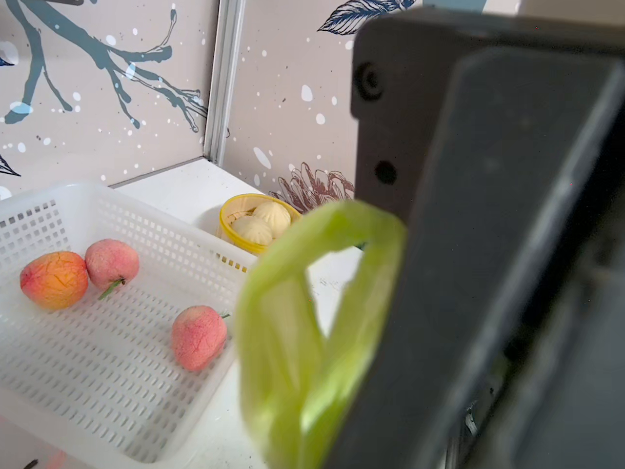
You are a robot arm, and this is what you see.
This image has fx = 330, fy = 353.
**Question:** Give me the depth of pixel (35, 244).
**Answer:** 0.435 m.

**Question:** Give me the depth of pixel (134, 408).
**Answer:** 0.366 m.

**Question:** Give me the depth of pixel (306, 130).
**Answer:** 0.777 m.

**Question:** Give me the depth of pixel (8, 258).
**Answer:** 0.407 m.

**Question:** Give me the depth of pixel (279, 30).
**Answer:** 0.713 m.

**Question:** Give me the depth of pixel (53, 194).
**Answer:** 0.447 m.

